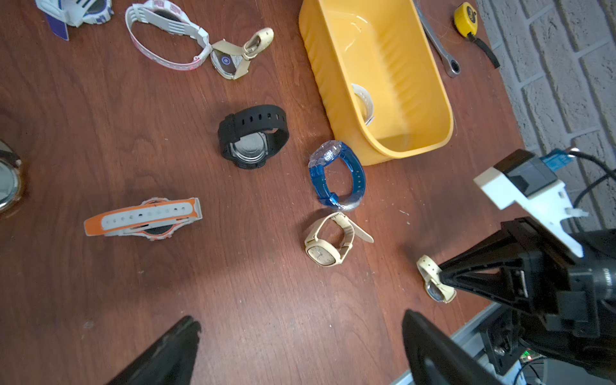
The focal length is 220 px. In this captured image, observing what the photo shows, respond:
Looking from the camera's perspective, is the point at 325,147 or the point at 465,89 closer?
the point at 325,147

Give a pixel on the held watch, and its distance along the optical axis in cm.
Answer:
(433,280), 27.4 cm

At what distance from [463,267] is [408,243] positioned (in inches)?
2.76

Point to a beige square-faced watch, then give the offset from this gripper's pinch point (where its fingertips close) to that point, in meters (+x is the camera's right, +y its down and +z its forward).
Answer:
[328,245], offset (0.024, -0.004, 0.122)

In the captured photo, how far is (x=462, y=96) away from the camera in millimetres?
431

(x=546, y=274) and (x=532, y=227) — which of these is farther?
(x=532, y=227)

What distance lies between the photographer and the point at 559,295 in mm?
174

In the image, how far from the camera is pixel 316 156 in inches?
9.40

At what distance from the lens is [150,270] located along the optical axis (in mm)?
184

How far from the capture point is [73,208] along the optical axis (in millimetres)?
173

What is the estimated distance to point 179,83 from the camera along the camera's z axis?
222 millimetres

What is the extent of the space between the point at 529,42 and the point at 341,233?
65.7 cm

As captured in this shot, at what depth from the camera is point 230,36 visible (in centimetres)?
25.2

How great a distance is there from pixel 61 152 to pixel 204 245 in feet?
0.436

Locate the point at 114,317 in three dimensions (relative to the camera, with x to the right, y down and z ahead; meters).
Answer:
(-0.150, 0.090, 0.170)

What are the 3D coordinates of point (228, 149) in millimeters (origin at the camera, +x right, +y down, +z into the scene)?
(-74, -42, 210)

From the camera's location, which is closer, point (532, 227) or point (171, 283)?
point (171, 283)

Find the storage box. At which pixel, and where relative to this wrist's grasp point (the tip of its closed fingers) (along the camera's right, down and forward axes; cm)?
(447,109), offset (19.4, -16.1, 19.8)

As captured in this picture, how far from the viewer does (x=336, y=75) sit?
0.789 ft

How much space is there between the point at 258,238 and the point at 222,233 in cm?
3.6
